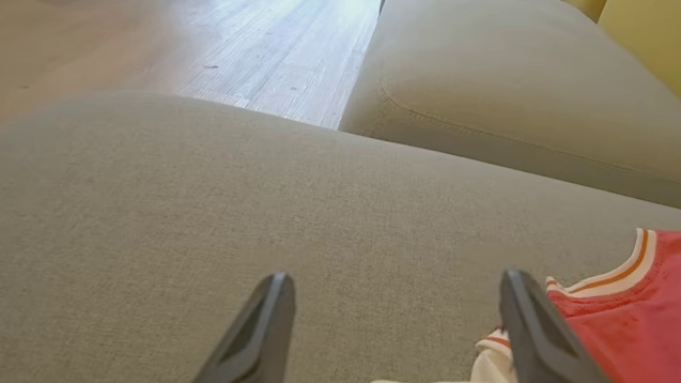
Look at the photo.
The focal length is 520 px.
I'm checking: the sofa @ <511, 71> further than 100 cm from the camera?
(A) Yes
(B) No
B
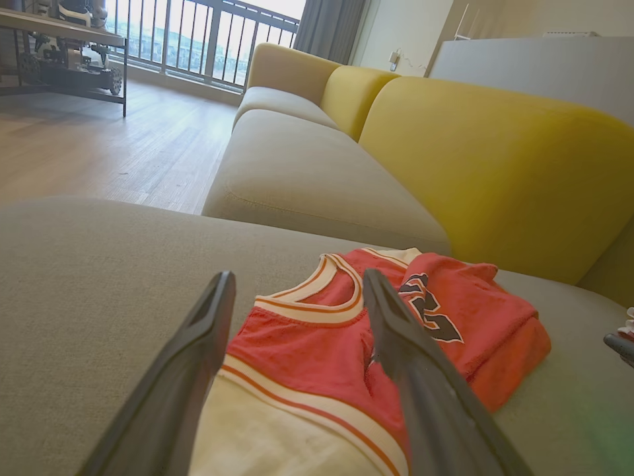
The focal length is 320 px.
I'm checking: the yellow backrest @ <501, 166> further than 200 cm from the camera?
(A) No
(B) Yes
A
